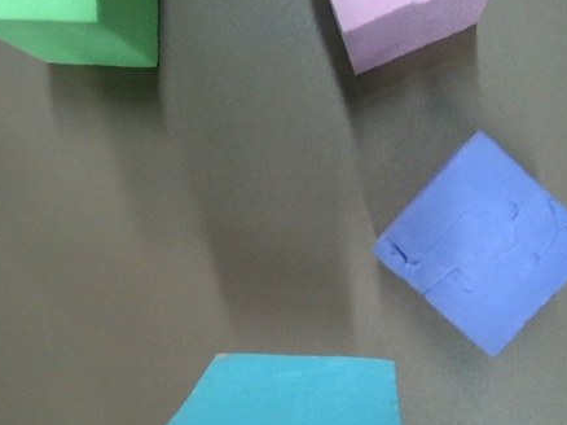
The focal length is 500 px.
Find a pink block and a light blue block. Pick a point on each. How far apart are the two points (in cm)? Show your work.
Pink block: pixel (395, 8), depth ~ 17.8 cm
Light blue block: pixel (484, 241), depth ~ 18.7 cm
Offset across the image ~ 9.0 cm
Depth offset = 18.7 - 17.8 = 0.9 cm
Total distance = sqrt(offset across the image**2 + depth offset**2) = sqrt(9.0**2 + 0.9**2) = 9.0 cm
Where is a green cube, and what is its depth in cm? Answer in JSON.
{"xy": [67, 13], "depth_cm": 18.9}
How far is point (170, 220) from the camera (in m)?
0.259
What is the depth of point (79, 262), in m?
0.269
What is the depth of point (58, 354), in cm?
27.9
